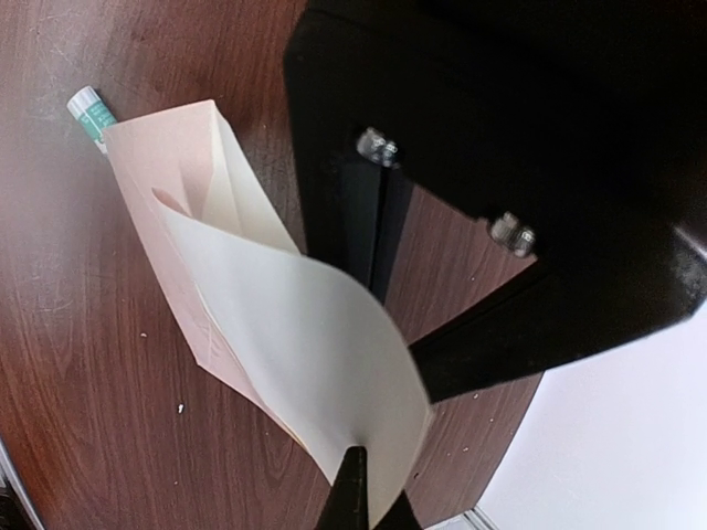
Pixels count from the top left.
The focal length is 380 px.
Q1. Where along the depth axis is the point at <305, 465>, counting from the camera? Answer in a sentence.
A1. Its depth is about 14.2 in.

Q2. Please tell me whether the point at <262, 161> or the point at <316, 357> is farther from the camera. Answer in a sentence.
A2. The point at <262, 161> is the farther one.

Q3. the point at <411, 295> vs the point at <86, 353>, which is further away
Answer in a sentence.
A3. The point at <411, 295> is farther.

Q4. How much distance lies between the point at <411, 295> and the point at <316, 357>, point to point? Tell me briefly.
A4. Looks like 10.6 in.

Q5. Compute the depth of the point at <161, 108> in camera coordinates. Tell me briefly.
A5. Looks like 8.0 in.

